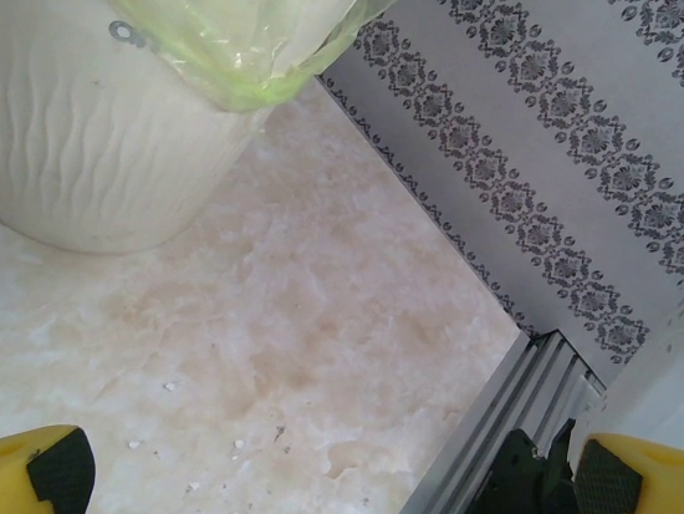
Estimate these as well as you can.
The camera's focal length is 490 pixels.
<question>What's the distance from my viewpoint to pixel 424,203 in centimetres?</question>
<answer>Approximately 78.3cm.</answer>
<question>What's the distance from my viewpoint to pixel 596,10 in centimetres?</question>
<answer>Approximately 56.0cm.</answer>
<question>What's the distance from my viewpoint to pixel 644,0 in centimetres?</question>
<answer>Approximately 53.2cm.</answer>
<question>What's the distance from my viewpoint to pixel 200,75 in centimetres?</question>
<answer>Approximately 25.4cm.</answer>
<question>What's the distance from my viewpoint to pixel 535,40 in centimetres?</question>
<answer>Approximately 60.7cm.</answer>
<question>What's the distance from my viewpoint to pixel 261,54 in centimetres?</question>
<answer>Approximately 25.0cm.</answer>
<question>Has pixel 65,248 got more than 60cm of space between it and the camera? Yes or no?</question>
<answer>No.</answer>
